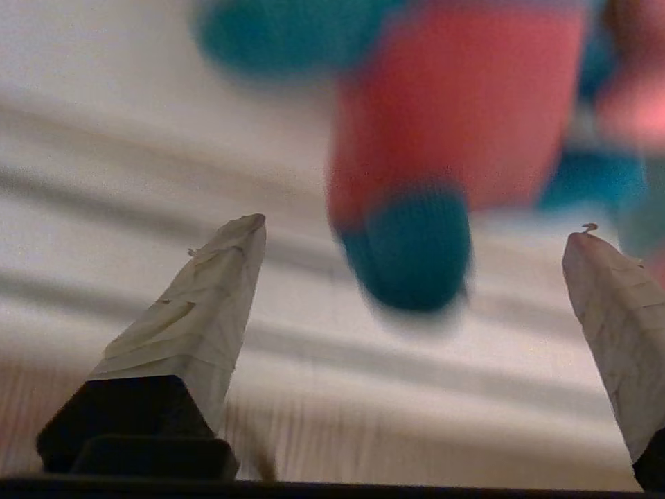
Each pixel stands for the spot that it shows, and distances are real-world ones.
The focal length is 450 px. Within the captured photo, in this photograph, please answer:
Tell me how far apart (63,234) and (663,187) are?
23.9 centimetres

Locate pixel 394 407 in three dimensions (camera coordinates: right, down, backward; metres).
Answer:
(0.031, 0.079, -0.223)

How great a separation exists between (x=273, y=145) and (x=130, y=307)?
9.2 centimetres

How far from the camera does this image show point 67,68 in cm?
17.2

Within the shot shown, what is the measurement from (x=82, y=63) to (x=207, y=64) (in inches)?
1.72

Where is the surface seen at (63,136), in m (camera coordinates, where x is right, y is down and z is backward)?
(-0.101, -0.043, -0.180)

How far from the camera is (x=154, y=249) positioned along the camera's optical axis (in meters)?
0.195

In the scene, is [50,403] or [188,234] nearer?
[188,234]

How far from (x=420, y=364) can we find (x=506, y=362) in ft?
0.153

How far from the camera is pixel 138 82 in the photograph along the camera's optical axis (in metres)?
0.176

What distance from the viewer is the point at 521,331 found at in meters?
0.221

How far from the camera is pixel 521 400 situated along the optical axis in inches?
9.10

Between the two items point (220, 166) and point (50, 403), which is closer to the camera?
point (220, 166)

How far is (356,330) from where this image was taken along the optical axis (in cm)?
21.2

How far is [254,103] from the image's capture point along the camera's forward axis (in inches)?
7.13

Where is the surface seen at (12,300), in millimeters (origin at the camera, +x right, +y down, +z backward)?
(-130, 21, -195)

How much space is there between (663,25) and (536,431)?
201 mm

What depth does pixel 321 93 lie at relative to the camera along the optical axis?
0.600 ft

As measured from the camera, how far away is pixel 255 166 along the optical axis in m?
0.186
